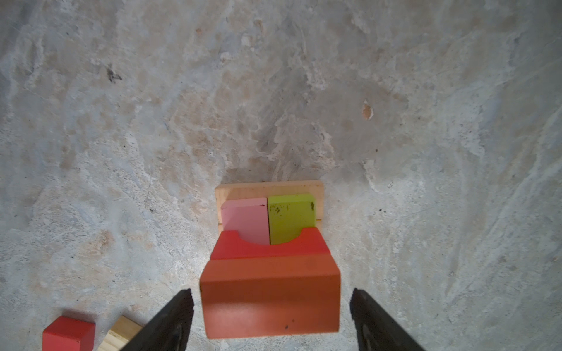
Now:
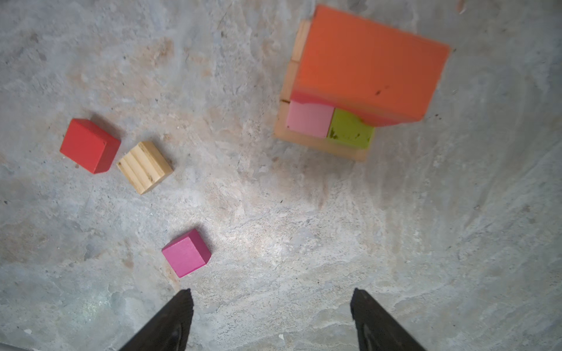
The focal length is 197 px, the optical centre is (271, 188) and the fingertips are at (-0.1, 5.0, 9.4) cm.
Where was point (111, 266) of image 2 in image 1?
out of view
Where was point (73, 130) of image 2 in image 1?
[46, 339]
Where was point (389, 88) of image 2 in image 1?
[294, 321]
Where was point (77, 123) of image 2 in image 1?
[48, 332]
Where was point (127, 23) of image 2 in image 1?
[64, 229]
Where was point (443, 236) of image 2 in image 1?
[427, 307]
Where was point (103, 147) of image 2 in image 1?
[78, 345]
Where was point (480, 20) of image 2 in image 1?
[391, 117]
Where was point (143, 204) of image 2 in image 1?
out of view
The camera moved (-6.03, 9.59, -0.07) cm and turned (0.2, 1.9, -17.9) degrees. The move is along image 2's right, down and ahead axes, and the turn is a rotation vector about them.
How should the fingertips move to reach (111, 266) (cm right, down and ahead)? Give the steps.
Same point in image 1: out of view, so can't triangulate
Depth by eye ≈ 19.6 cm
Right of the camera ≈ -15.9 cm
Down from the camera ≈ 7.1 cm
From the fingertips = (right, down, depth) - fingertips = (-15.9, 7.1, 19.6) - (-0.1, 5.0, 9.4) = (-15.8, 2.1, 10.2) cm
Between the fingers? no
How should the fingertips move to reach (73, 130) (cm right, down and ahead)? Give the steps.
Same point in image 1: (46, 339)
Lens distortion: small, but non-square pixels can throw off triangulation
Depth by eye ≈ 15.4 cm
Right of the camera = (x - centre x) · depth / focal length = (73 - 271) · 15.4 / 197 = -15.5 cm
Down from the camera = (y - centre y) · depth / focal length = (130 - 188) · 15.4 / 197 = -4.5 cm
From the fingertips = (right, down, depth) - fingertips = (-15.5, -4.5, 15.4) - (-0.1, 5.0, 9.4) = (-15.4, -9.5, 6.0) cm
Between the fingers? no
